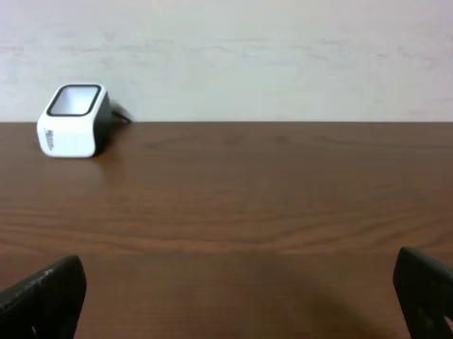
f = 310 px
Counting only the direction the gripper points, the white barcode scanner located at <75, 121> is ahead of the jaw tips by 374 mm.
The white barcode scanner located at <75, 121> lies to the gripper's left.
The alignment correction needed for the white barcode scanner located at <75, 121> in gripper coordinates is 240 mm to the left and 56 mm down.
